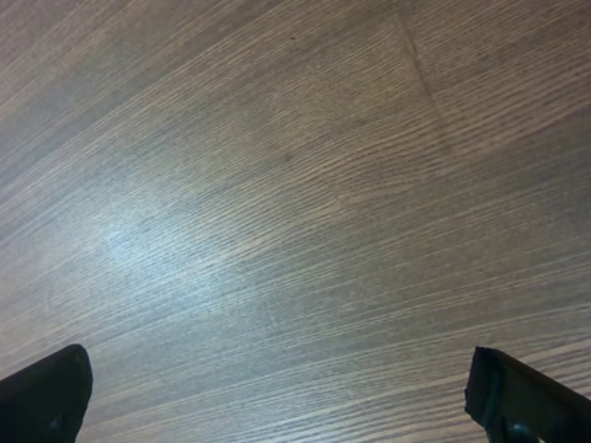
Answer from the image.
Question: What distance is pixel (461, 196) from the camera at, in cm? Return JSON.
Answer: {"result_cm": 24.2}

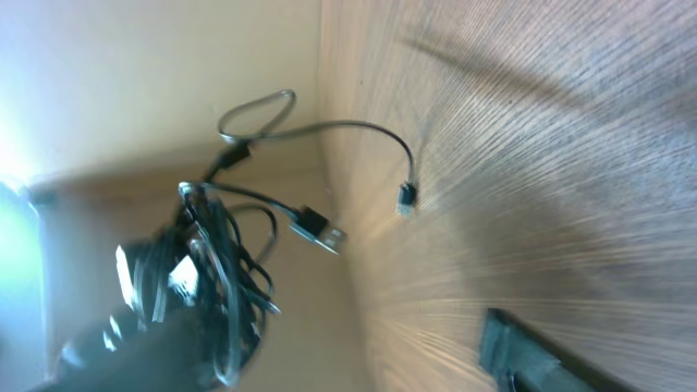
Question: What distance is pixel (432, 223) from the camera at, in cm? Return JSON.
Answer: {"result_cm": 30.0}

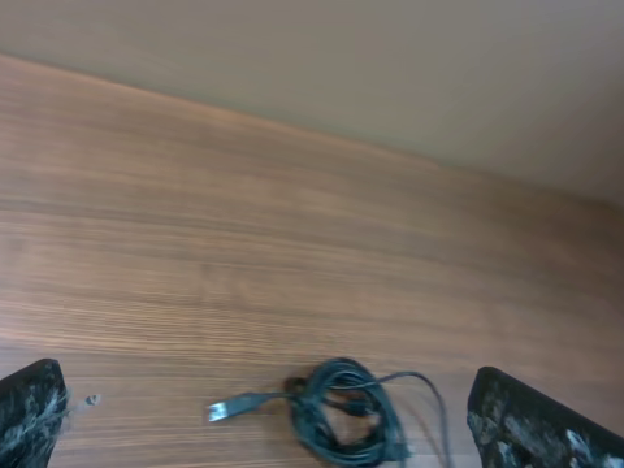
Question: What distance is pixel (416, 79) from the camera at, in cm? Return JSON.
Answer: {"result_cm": 63.2}

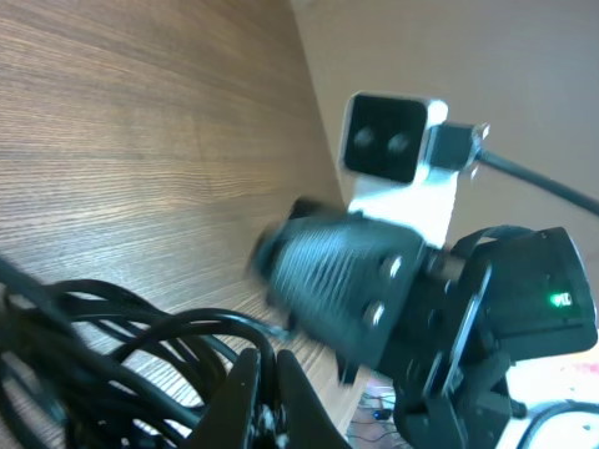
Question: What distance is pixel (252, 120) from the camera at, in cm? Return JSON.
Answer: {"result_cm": 57.0}

